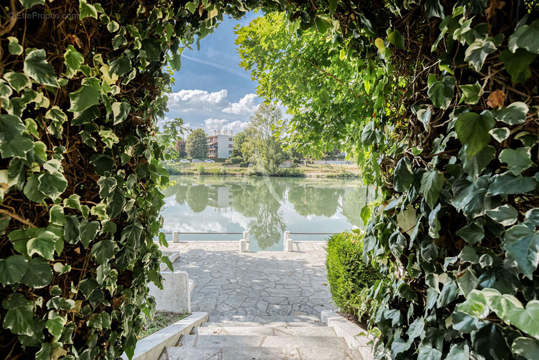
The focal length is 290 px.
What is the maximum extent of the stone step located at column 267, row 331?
close to 1.96 m

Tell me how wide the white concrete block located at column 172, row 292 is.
About 0.61 m, judging by the image.

